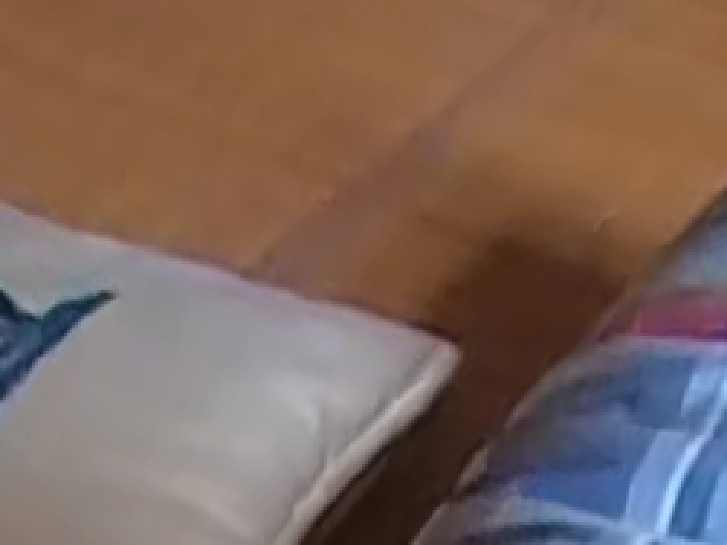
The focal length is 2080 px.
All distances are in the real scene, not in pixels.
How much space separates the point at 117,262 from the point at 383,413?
0.437ft

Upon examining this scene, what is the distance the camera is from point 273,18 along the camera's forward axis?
1.15 metres

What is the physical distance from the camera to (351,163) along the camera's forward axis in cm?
110.7

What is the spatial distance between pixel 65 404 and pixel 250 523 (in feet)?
0.28

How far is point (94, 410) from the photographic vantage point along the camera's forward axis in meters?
0.80

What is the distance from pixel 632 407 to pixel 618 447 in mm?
23

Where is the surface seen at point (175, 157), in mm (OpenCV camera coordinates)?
(-104, -63, 1148)

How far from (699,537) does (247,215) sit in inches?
20.56

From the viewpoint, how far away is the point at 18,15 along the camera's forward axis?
127.9 centimetres

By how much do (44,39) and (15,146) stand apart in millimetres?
73

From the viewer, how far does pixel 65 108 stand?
4.128ft

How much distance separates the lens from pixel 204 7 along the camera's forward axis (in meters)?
1.14

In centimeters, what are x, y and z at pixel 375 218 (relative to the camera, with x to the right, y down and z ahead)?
(0.6, -2.9, 113.9)

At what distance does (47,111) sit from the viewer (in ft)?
4.17

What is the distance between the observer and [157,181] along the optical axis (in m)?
1.17

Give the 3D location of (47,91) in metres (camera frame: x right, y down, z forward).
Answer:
(-0.194, -0.112, 1.274)

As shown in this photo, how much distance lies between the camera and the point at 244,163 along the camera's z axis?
1.14 m
